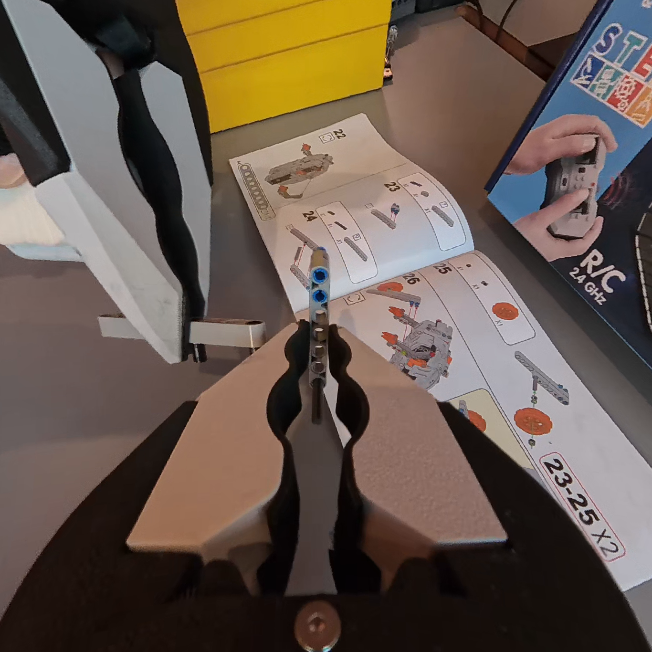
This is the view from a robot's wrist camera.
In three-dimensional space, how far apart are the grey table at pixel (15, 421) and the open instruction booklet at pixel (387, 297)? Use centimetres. 23.1 cm.
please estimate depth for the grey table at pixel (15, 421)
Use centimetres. 22.1 cm.
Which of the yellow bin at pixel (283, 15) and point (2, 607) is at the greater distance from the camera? The yellow bin at pixel (283, 15).
